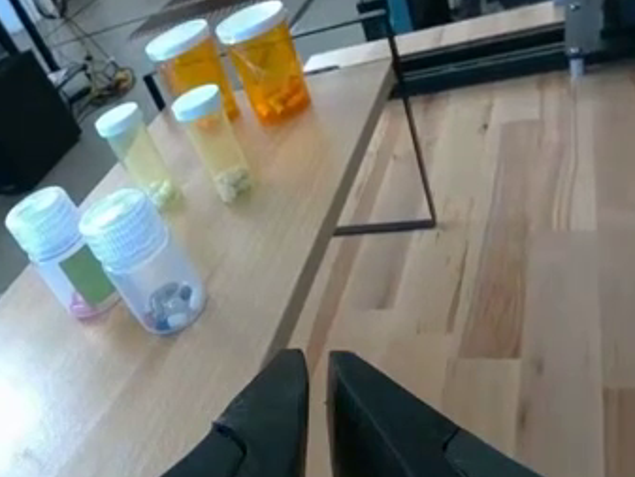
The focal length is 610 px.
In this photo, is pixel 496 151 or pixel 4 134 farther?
pixel 4 134

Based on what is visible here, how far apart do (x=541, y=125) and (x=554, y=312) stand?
0.755 ft

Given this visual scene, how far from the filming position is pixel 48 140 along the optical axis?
314.3cm

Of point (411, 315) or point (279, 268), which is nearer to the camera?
point (279, 268)

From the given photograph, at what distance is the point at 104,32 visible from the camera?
15.003 feet

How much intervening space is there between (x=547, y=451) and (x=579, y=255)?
15.4cm

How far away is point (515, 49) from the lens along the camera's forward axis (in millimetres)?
681

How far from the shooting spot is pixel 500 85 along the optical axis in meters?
0.65

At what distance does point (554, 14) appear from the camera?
701mm

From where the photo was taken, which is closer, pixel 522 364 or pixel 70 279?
pixel 70 279

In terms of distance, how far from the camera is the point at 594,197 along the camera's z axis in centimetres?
47.1

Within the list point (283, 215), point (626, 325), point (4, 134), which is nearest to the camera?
point (283, 215)

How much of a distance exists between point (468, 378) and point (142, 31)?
4.16 meters

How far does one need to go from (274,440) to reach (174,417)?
17.3 cm

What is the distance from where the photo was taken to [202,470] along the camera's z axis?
0.203ft

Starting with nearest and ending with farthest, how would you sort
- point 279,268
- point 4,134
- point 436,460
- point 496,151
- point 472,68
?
point 436,460
point 279,268
point 496,151
point 472,68
point 4,134

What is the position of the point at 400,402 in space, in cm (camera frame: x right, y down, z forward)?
(1.1, 2.2, 8.2)

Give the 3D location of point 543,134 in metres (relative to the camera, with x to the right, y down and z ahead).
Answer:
(0.196, -0.090, 0.556)

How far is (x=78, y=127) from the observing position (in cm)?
335.8

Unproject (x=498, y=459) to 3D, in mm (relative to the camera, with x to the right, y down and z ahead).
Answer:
(20, 24, 68)

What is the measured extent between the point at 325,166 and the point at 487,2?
2287mm

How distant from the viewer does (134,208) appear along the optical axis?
0.25 metres

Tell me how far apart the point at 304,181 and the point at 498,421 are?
17.5 centimetres
